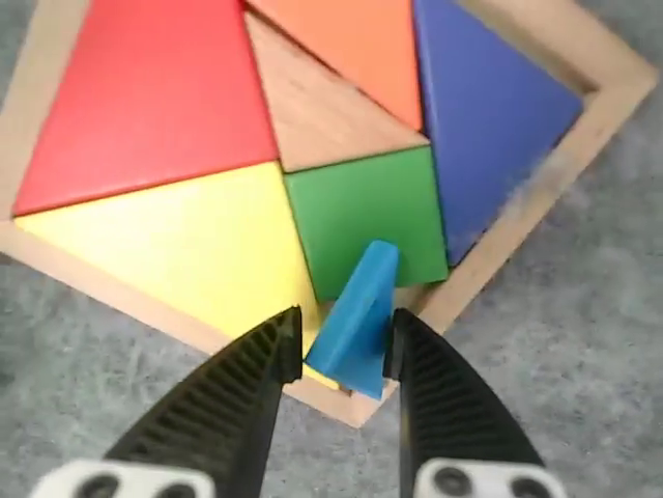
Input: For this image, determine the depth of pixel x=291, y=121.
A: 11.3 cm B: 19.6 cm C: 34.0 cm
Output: A
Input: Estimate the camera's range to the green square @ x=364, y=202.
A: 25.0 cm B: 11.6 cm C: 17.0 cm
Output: B
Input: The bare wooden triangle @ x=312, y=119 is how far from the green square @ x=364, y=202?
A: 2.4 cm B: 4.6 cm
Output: A
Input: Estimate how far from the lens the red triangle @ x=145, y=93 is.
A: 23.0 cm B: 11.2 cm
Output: B
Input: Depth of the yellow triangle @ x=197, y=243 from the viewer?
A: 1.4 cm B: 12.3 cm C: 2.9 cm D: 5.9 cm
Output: B
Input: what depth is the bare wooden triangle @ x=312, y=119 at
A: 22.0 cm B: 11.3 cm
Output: B
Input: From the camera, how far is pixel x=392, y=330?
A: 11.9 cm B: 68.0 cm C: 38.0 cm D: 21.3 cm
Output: A
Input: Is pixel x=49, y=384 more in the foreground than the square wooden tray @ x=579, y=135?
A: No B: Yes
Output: A
